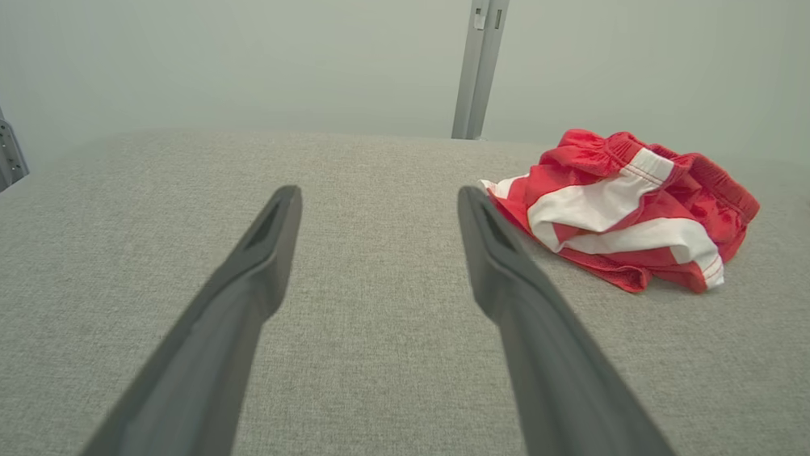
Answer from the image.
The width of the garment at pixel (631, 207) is 3.8 inches.
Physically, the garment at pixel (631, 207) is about 6.7 inches in length.
